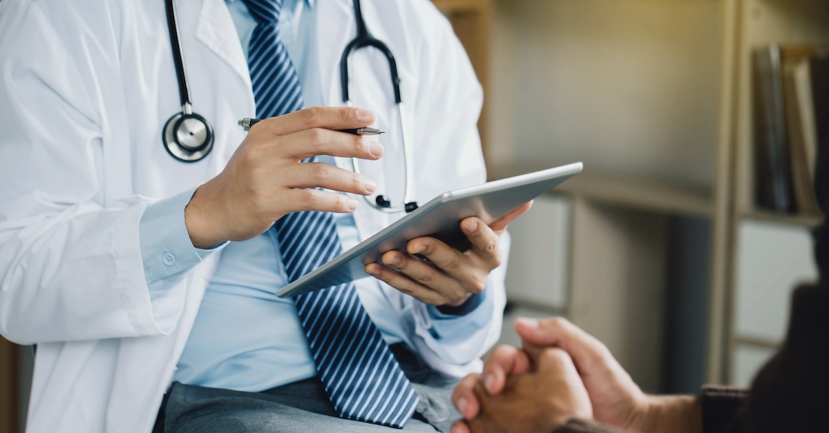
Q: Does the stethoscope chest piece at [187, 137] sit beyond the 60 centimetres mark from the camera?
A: yes
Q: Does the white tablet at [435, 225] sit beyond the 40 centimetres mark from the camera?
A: yes
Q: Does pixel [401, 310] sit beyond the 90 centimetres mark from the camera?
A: yes
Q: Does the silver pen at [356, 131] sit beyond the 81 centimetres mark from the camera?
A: yes
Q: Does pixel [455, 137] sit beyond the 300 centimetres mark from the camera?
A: no
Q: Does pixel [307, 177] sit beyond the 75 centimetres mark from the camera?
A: yes
